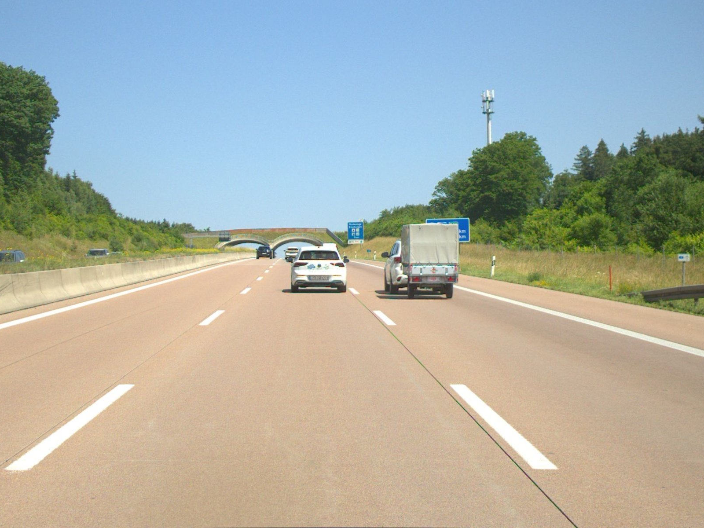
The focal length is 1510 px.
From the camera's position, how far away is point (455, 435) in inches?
467

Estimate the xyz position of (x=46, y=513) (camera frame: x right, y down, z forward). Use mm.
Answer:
(-1721, 1394, 8474)

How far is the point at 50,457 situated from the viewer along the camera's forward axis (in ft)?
34.4

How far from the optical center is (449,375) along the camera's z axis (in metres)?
17.0

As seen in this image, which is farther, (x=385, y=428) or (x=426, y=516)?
(x=385, y=428)

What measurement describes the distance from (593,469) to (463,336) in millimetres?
13881

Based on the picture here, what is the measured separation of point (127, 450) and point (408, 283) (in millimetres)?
34027

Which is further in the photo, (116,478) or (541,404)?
(541,404)

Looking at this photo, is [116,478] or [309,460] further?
[309,460]

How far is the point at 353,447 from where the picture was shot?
1108 cm

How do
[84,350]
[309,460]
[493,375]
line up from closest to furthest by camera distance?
[309,460]
[493,375]
[84,350]

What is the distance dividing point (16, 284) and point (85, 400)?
1958 cm

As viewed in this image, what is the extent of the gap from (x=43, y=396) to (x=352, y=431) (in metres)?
3.88

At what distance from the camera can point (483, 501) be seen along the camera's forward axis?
883cm

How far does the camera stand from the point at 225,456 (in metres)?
10.6

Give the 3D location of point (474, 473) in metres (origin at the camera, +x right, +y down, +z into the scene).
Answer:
(0.80, 1.37, 9.92)

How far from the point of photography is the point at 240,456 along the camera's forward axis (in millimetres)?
10550

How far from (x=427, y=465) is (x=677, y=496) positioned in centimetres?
190

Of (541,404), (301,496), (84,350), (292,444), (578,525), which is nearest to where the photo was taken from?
(578,525)

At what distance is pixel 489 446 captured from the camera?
1126 cm

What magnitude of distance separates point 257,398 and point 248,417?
1.44m

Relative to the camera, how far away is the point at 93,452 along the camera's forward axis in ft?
35.2

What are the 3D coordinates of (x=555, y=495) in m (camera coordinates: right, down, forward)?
(1.21, 1.37, 9.01)
